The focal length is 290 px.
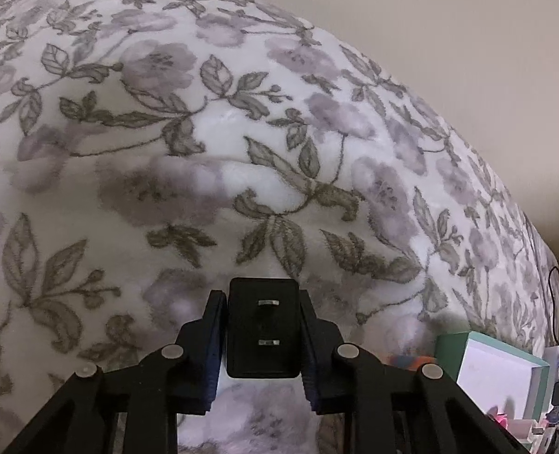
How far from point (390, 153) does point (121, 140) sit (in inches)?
8.40

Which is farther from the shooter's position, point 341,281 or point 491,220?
point 491,220

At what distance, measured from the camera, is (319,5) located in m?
0.270

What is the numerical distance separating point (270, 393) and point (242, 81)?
21.5 centimetres

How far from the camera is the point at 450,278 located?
215 mm

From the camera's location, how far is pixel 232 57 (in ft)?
0.683

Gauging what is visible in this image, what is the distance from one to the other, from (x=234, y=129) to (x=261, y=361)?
0.146 metres

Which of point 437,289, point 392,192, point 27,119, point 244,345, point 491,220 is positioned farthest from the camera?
point 491,220

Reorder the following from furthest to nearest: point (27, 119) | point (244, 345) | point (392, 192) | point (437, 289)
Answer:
point (392, 192), point (437, 289), point (27, 119), point (244, 345)

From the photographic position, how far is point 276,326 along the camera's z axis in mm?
96

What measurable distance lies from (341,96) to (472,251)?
0.200m

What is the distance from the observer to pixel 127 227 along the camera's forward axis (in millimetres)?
136

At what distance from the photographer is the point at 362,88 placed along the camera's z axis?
0.843 feet

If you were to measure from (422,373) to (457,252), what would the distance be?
205mm

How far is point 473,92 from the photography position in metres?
0.288

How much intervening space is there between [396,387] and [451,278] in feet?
0.625

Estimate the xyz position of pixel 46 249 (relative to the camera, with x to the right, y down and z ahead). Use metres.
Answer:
(-0.123, 0.012, 0.113)

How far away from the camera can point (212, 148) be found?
171mm

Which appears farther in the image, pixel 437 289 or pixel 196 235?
pixel 437 289

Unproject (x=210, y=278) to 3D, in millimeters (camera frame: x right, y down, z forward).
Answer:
(-36, 27, 144)

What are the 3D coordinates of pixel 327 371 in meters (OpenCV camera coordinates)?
(0.014, 0.041, 0.073)

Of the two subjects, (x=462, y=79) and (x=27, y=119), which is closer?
(x=27, y=119)

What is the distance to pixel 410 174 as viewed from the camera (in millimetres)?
235
